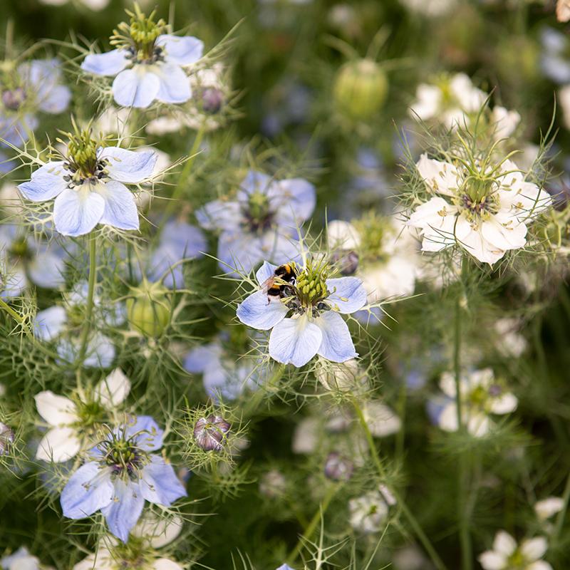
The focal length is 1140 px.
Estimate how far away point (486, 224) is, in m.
0.324
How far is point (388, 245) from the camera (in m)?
0.396
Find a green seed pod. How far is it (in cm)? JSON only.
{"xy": [360, 89], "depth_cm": 46.4}
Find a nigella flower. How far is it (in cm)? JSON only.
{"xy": [476, 208], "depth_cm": 32.7}
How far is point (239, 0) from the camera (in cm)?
53.8
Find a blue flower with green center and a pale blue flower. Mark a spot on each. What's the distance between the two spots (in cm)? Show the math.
Blue flower with green center: pixel (123, 478), depth ≈ 32.5 cm
Pale blue flower: pixel (92, 189), depth ≈ 31.6 cm
Gap in the image plane ≈ 8.2 cm
Depth gap = 32.5 - 31.6 = 0.9 cm
Straight-line distance = √(gap in the image plane² + depth gap²) = √(8.2² + 0.9²) = 8.2 cm
